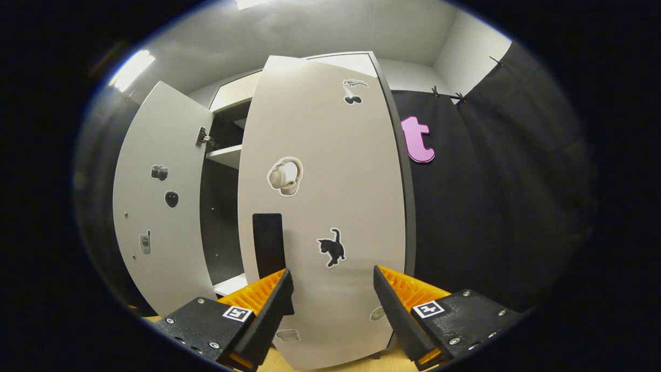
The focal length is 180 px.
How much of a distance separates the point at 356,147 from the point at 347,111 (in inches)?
3.03

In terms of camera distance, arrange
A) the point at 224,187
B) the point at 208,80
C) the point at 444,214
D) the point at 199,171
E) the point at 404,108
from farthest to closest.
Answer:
the point at 208,80 → the point at 404,108 → the point at 444,214 → the point at 224,187 → the point at 199,171

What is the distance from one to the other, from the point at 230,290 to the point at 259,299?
43.8 cm

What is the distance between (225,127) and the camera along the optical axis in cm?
46.9

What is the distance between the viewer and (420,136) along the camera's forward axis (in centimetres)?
71.9

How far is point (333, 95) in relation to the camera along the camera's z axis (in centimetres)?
26.9

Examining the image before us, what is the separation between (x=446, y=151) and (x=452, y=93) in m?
1.247

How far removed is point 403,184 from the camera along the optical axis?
0.840 ft

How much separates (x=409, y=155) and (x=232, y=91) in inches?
29.77

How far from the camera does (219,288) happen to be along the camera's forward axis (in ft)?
1.130

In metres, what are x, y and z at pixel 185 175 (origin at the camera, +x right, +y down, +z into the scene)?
(-0.365, -0.031, 0.321)

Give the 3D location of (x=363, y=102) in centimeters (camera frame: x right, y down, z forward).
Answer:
(6.1, -17.2, 27.9)

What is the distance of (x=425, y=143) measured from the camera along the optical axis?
0.722 meters

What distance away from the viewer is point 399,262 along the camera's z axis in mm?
228

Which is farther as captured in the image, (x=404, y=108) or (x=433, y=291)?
(x=404, y=108)

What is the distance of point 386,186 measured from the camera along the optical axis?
0.253 m

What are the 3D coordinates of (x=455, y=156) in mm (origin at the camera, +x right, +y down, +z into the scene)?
(612, -162, 679)

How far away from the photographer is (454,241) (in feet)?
1.970

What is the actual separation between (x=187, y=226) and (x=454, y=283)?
106.2 centimetres

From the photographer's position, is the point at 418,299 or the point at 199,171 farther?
the point at 199,171

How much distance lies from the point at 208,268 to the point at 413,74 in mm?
2347

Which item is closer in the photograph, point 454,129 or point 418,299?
point 418,299

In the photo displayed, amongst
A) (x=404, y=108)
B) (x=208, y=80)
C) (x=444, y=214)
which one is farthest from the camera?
(x=208, y=80)
